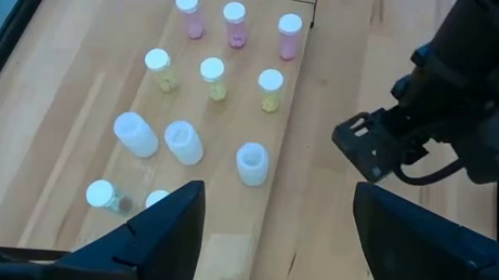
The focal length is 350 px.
Looking down the gripper's axis, the fingertips are behind the white cap at (234, 10) by 351 millimeters.
For alignment with the white cap at (234, 10), the direction of travel is left.
Relative to where the jaws point in the wrist view, the white cap at (234, 10) is 60 millimeters up.
